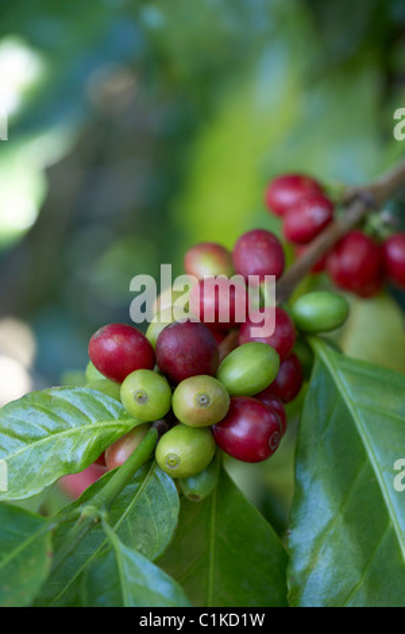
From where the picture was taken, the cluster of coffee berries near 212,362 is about 23 cm away.
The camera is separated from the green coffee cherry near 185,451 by 22 cm.
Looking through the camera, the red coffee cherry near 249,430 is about 22 cm away.
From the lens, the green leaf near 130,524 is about 23 cm away.
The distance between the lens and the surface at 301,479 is 25 cm.
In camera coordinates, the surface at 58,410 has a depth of 23 cm.
